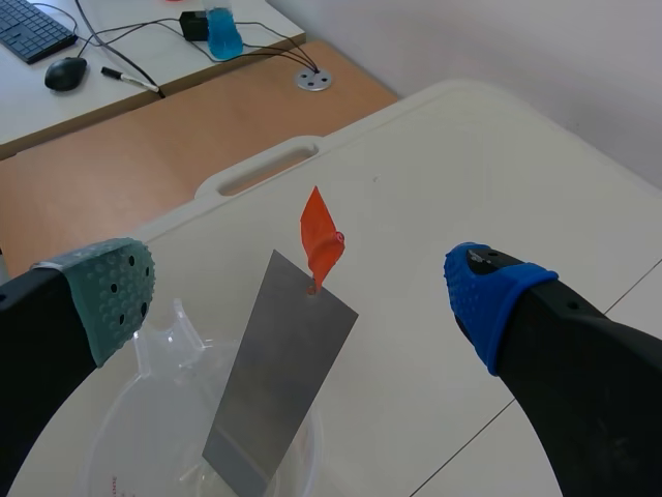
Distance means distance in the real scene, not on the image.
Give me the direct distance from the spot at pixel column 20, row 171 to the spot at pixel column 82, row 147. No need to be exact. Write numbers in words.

four inches

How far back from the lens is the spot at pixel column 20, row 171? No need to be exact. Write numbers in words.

twenty-six inches

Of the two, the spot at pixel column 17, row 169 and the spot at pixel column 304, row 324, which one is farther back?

the spot at pixel column 17, row 169

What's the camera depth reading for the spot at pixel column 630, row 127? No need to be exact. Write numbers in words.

nineteen inches

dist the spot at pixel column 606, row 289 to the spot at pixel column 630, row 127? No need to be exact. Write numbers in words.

eleven inches

